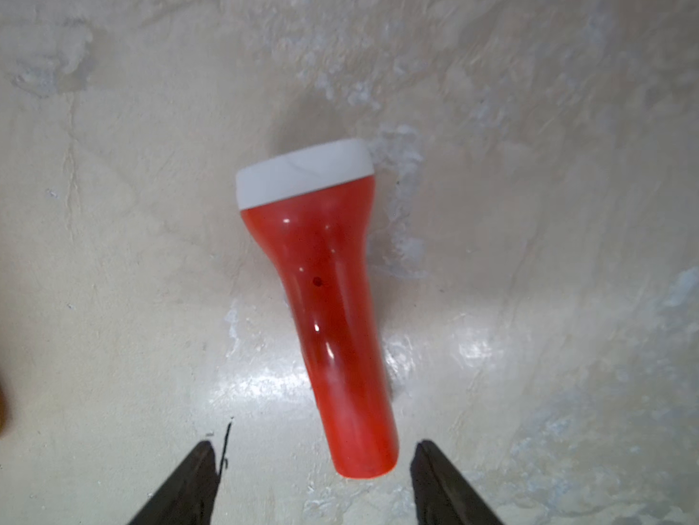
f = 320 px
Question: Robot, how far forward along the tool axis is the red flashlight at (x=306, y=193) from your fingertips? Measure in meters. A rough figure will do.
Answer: 0.03

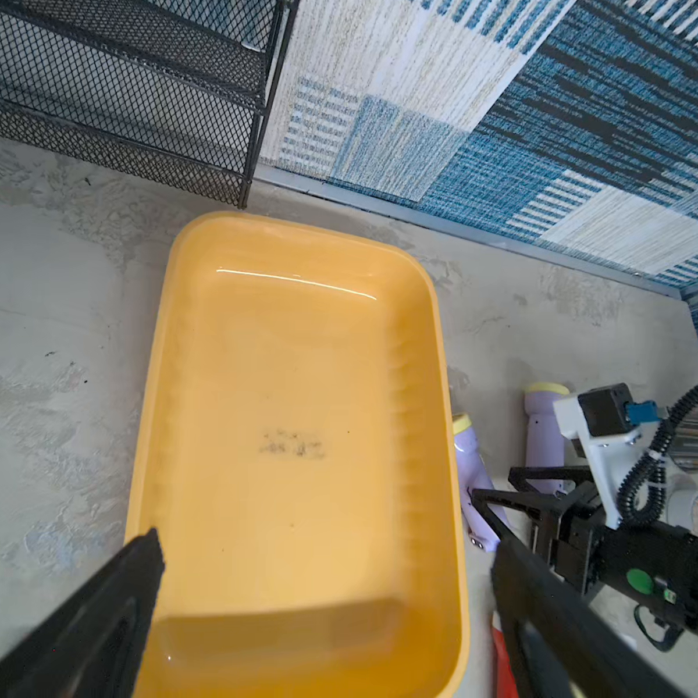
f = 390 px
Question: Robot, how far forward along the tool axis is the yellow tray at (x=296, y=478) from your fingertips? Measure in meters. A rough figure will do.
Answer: 0.20

